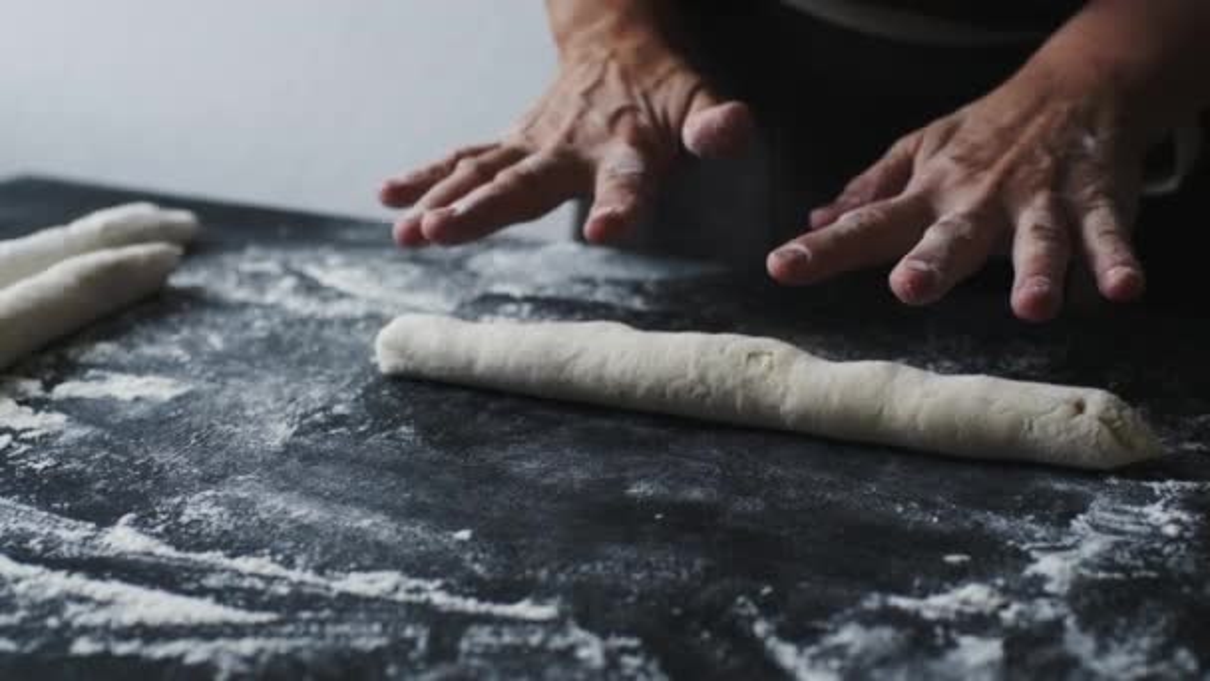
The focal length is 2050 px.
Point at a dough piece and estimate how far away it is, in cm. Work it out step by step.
Location: (771, 387)
Opposite edges: (383, 339), (1159, 447)
Size in pixels = √((1159 - 383)² + (447 - 339)²) = 783 px
Real size ≈ 30.0 cm
Distance from the camera = focal length × real size / size in pixels = 2050 × 30.0 / 783 = 78.5 cm
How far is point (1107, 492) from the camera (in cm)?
73.7
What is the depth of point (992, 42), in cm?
94.6
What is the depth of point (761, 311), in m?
0.914
